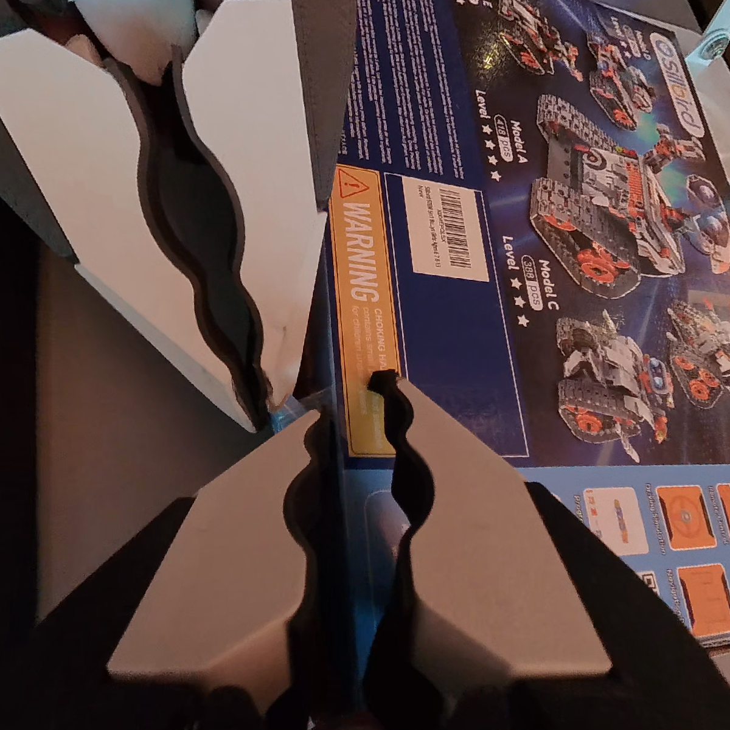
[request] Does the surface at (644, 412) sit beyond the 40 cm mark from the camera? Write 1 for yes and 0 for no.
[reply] 0
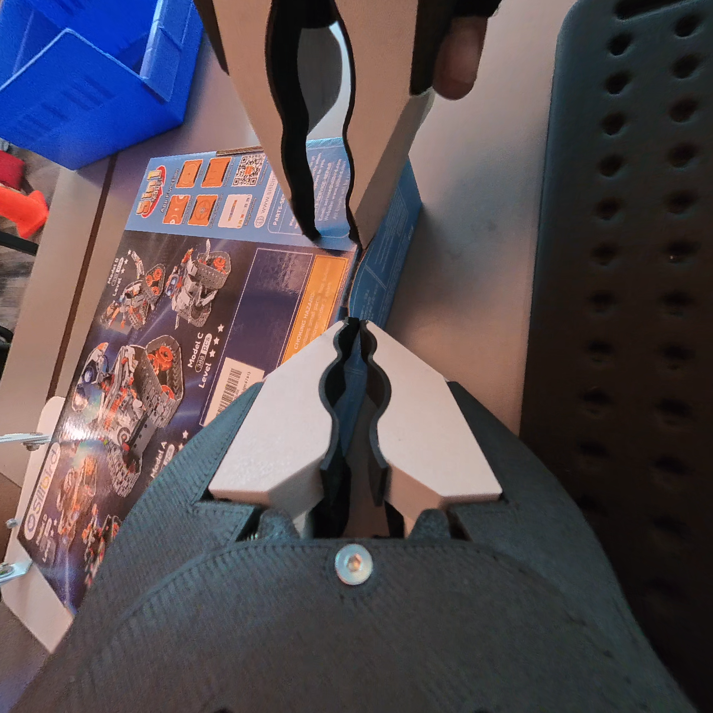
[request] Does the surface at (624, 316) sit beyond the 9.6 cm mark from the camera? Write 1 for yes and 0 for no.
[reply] 1
